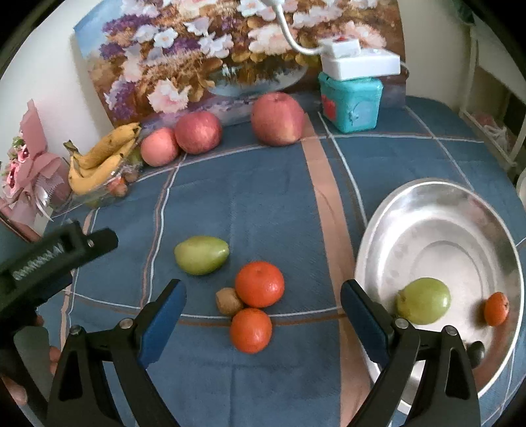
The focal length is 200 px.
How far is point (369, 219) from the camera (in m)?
0.181
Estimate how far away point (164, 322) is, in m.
0.078
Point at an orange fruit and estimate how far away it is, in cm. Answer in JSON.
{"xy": [260, 282], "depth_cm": 15.0}
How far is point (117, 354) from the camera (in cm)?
4.6
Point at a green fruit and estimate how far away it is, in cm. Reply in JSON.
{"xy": [200, 255], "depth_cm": 17.5}
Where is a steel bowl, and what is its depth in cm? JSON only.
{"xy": [431, 229], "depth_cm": 16.1}
